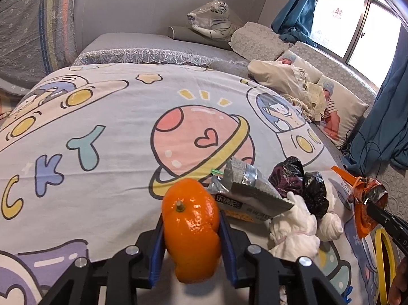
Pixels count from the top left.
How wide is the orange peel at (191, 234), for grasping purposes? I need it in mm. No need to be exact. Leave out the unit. 32
